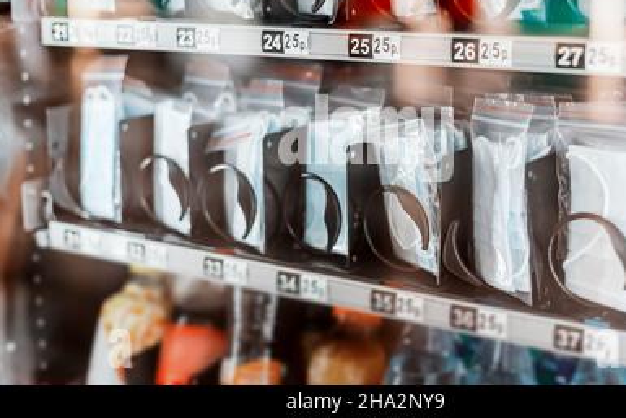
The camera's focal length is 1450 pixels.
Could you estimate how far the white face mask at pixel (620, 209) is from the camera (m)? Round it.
1.5 m
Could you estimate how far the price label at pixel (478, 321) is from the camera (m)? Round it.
1.6 m
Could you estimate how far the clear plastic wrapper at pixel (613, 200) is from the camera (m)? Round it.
1.5 m
